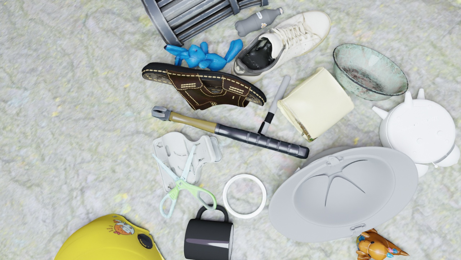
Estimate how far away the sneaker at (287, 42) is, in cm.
68.8
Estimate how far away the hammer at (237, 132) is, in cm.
68.1
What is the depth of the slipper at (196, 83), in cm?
69.0
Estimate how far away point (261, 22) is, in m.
0.715
